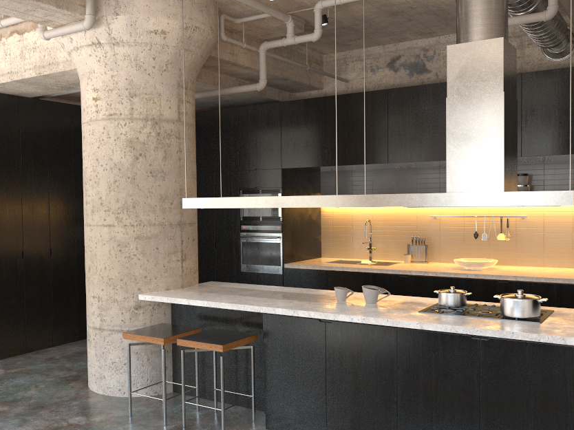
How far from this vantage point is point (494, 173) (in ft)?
13.0

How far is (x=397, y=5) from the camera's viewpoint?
254 inches

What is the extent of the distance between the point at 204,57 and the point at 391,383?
11.7ft

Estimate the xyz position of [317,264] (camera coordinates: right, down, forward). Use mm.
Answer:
(388, 628, 7719)

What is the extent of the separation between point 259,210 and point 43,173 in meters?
2.70

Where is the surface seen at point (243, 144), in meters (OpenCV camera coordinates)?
(-0.57, -0.93, 8.09)

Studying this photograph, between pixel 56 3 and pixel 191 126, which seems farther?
pixel 191 126

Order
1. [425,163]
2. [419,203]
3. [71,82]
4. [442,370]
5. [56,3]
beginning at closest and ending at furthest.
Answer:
[442,370], [419,203], [56,3], [71,82], [425,163]

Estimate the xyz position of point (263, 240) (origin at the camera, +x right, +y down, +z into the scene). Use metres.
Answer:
(-0.31, 0.33, 7.96)

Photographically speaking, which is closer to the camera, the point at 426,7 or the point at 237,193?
the point at 426,7

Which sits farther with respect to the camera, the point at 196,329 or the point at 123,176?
the point at 123,176

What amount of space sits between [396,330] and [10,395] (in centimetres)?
370

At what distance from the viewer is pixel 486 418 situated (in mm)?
3748

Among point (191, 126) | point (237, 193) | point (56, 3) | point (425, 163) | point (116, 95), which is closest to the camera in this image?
point (56, 3)

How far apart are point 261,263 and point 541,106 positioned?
3.84 meters

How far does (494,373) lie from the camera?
3718mm

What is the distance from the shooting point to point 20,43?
6146mm

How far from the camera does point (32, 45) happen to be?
6047mm

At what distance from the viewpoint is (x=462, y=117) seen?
13.4 feet

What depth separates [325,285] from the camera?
748 centimetres

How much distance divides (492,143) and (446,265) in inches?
145

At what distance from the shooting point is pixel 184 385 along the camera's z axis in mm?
4713

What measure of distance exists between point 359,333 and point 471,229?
382 centimetres
